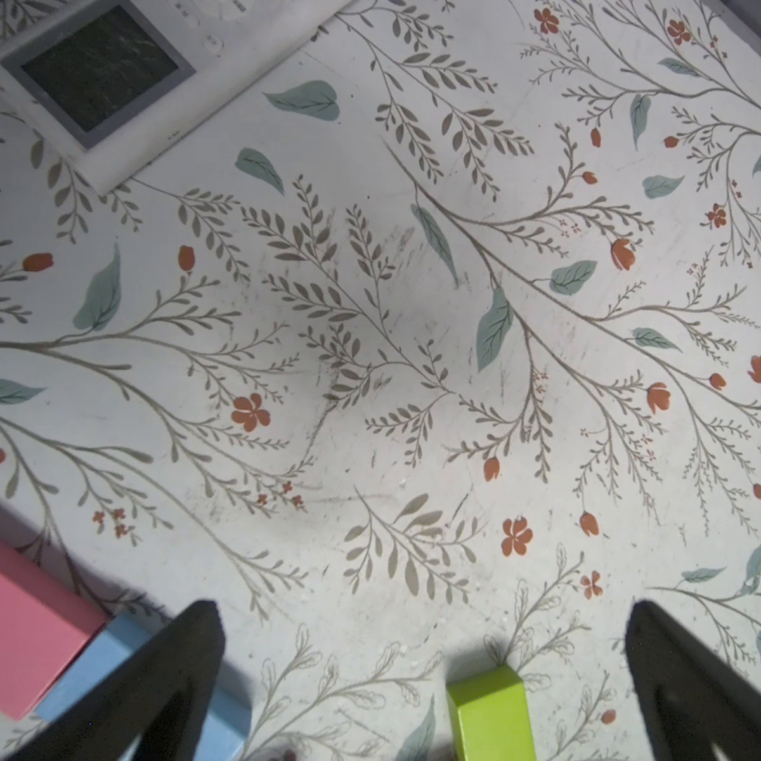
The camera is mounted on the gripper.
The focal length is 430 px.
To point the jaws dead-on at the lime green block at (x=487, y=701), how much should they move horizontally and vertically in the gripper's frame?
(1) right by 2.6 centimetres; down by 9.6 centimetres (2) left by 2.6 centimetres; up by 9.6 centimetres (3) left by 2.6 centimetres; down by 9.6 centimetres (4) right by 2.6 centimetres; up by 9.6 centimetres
1
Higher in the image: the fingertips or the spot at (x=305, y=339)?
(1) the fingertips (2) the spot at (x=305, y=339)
2
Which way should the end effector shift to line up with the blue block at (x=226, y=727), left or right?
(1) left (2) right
1
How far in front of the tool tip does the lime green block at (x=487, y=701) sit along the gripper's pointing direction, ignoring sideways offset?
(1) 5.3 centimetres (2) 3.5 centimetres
2
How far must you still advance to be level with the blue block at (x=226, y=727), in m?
0.018 metres
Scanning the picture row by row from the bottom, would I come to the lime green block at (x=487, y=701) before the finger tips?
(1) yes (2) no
1
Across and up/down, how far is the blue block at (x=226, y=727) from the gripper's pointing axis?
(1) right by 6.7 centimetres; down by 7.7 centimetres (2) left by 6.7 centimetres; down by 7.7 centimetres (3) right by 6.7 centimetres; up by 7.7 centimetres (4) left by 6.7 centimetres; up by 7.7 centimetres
2
